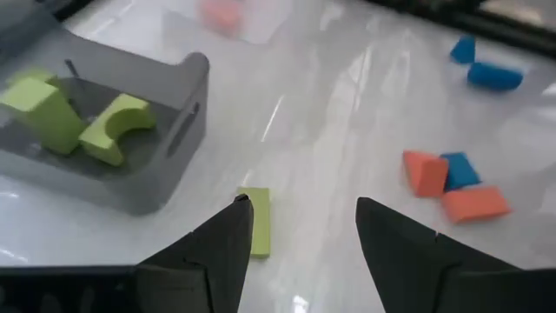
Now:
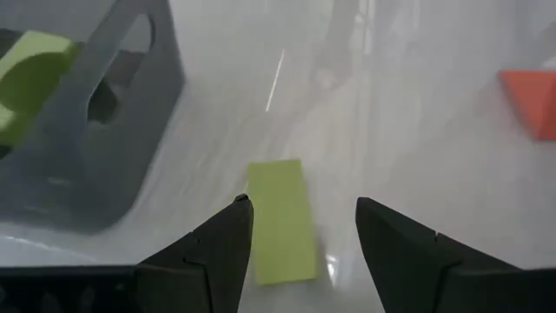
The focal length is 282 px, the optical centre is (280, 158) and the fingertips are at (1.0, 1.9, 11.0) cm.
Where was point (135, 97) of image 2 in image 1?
[185, 140]
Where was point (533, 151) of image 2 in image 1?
[415, 204]
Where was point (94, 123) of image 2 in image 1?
[165, 158]
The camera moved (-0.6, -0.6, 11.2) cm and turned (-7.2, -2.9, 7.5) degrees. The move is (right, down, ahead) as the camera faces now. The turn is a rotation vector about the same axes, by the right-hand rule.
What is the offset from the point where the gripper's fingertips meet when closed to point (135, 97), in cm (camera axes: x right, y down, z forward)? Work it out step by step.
Same point in image 1: (185, 140)
Lens distortion: small
Without the rotation = (185, 140) rotated by (7.2, 2.9, -7.5) degrees = (196, 116)
Parallax in x = 196 - 135 = 61 px
Pixels from centre = 196 - 280 = -84 px
Depth = (focal length × move right - pixels from centre × move ahead) / parallax = (282 × (-0.6) - (-84) × 11.2) / 61 = (-169.2 - (-940.8)) / 61 = 771.6 / 61 = 12.6 cm
Right of the camera = (x - centre x) × depth / focal length = (135 - 280) × 12.6 / 282 = -6.5 cm
Down from the camera = (y - centre y) × depth / focal length = (97 - 158) × 12.6 / 282 = -2.7 cm
Offset = (right, down, depth) - fingertips = (-6.5, -2.7, 12.6) - (1.0, 1.9, 11.0) = (-7.5, -4.6, 1.6) cm
If I closed now, would that point be between the fingertips? no
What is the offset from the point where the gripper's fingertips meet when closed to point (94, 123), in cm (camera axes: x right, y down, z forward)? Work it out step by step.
Same point in image 1: (165, 158)
Lens distortion: small
Without the rotation = (165, 158) rotated by (7.2, 2.9, -7.5) degrees = (179, 137)
Parallax in x = 179 - 94 = 85 px
Pixels from centre = 179 - 280 = -101 px
Depth = (focal length × move right - pixels from centre × move ahead) / parallax = (282 × (-0.6) - (-101) × 11.2) / 85 = (-169.2 - (-1131.2)) / 85 = 962 / 85 = 11.3 cm
Right of the camera = (x - centre x) × depth / focal length = (94 - 280) × 11.3 / 282 = -7.5 cm
Down from the camera = (y - centre y) × depth / focal length = (123 - 158) × 11.3 / 282 = -1.4 cm
Offset = (right, down, depth) - fingertips = (-7.5, -1.4, 11.3) - (1.0, 1.9, 11.0) = (-8.5, -3.3, 0.3) cm
If I closed now, would that point be between the fingertips? no
